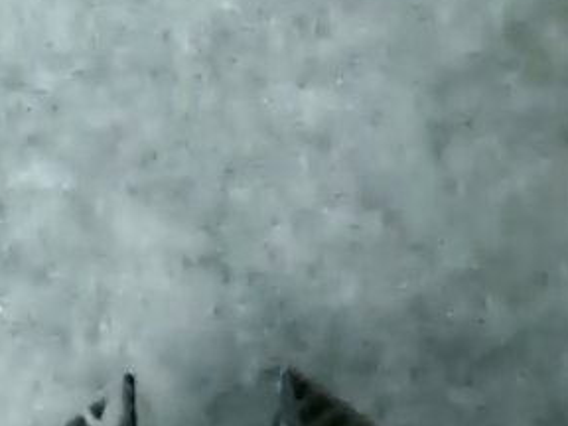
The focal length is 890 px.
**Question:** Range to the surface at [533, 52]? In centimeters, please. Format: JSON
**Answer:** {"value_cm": 14.9}

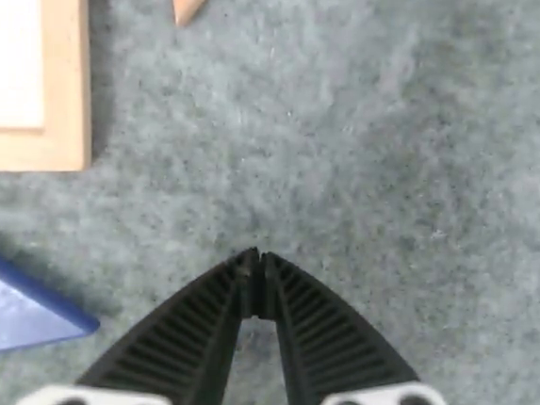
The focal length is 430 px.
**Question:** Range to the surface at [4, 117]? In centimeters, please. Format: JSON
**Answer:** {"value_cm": 11.9}

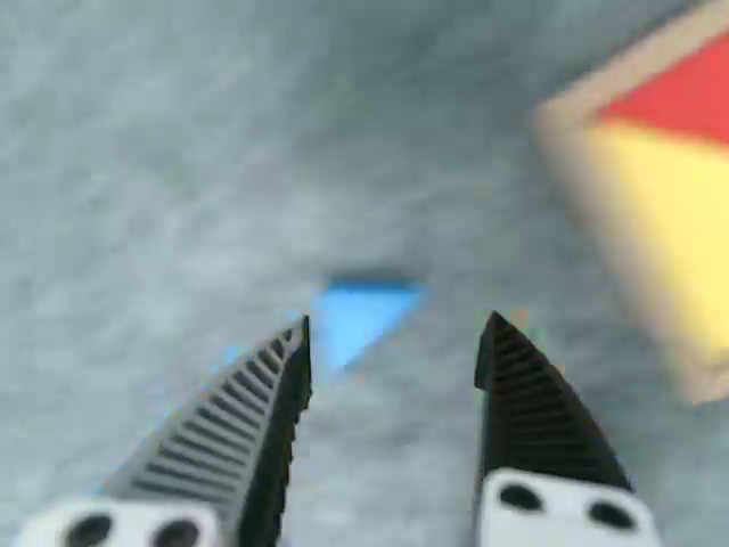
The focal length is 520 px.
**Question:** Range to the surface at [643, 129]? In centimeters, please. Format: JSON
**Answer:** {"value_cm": 14.4}

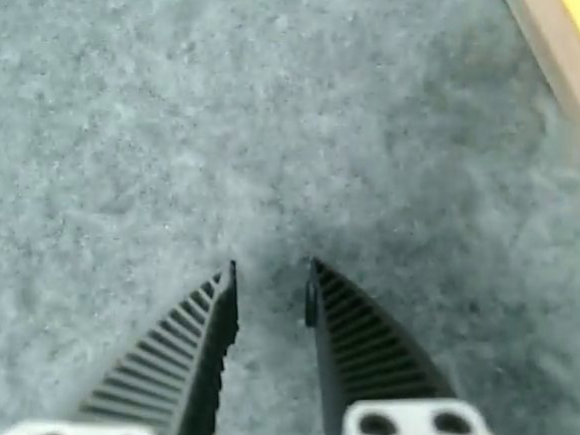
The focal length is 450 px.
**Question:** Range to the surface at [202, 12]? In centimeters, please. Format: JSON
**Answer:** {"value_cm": 15.6}

